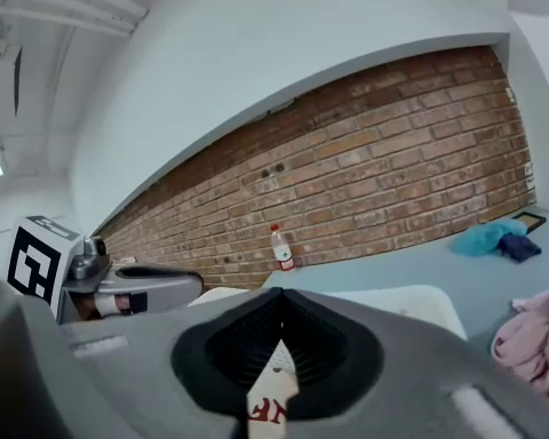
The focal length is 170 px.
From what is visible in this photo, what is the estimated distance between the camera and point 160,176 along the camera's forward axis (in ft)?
3.01

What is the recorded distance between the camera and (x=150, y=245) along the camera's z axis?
1283mm

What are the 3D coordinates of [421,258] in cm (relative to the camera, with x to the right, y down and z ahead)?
(48.6, 14.2, 46.7)

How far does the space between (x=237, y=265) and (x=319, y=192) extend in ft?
1.92

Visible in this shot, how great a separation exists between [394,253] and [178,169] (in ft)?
3.77

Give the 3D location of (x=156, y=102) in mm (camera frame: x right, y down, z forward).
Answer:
(-649, -618, 707)

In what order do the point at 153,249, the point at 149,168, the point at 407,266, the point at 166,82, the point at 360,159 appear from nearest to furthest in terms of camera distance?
the point at 407,266
the point at 360,159
the point at 166,82
the point at 149,168
the point at 153,249

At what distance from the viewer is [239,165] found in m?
0.75

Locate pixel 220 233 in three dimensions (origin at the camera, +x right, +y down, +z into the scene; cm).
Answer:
(-29.0, 7.9, 90.6)

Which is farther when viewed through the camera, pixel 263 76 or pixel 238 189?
pixel 238 189

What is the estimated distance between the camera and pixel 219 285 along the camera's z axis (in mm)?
1033

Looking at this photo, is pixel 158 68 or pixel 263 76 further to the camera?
pixel 158 68

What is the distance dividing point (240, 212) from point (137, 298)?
0.70 meters

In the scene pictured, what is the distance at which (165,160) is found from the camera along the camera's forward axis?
76.4 cm

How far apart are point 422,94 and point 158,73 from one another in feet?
4.14

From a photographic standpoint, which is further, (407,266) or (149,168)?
(149,168)

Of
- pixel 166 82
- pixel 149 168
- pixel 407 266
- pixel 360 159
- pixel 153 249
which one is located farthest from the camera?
pixel 153 249

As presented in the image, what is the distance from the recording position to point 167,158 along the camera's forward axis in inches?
29.61

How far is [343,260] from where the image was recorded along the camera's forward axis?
26.72 inches

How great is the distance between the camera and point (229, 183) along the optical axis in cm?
79.8

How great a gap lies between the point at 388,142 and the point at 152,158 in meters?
1.12

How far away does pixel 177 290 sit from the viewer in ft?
0.52

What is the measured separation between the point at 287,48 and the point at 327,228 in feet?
2.21
